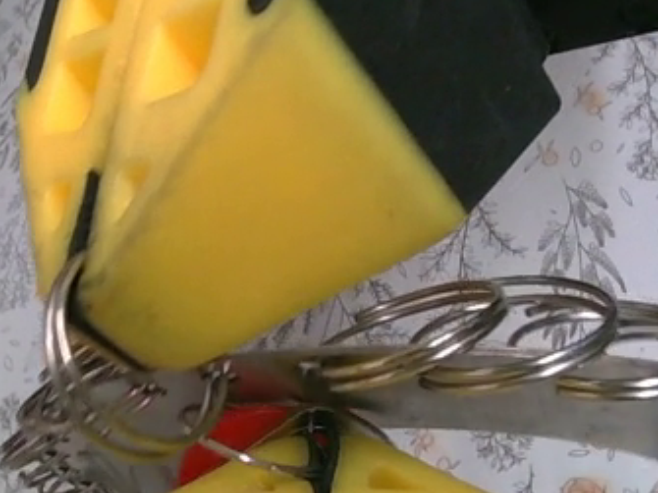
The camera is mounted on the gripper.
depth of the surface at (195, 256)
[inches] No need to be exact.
Around 3 inches.
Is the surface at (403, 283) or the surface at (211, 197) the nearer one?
The surface at (211, 197).
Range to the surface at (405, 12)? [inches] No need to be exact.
Around 3 inches.
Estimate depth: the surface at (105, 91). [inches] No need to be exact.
Around 3 inches.
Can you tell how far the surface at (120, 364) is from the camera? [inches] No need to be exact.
Around 3 inches.
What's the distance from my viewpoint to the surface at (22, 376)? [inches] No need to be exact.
Around 18 inches.
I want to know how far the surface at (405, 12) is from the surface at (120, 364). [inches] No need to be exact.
Around 2 inches.
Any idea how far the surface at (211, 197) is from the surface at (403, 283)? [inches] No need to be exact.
Around 12 inches.
